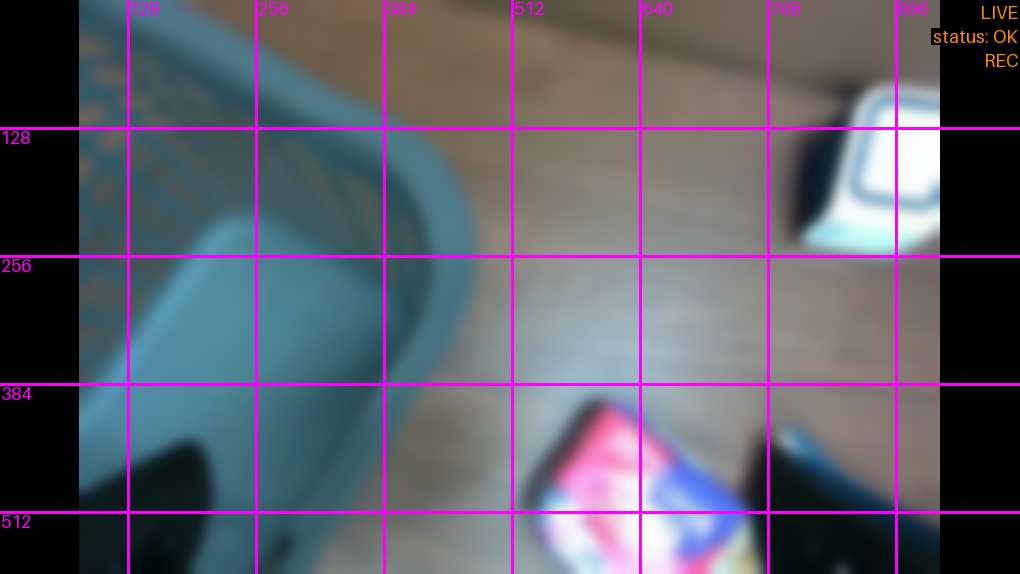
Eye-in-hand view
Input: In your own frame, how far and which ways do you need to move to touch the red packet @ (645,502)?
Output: Move 132 mm right, 244 mm down and 207 mm forward.
